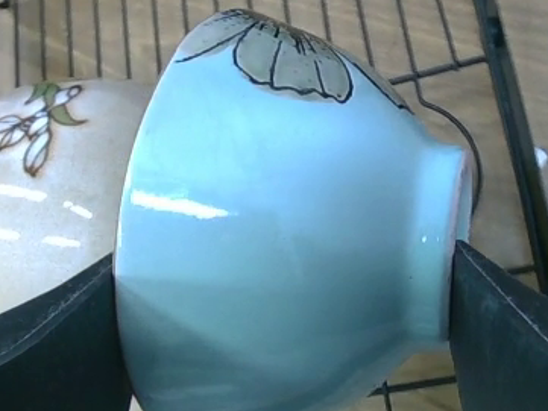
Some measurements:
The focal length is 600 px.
the surface at (11, 161) z distance from camera (inches): 8
depth to the surface at (471, 2) (inches): 11
the surface at (25, 372) z distance from camera (inches): 4
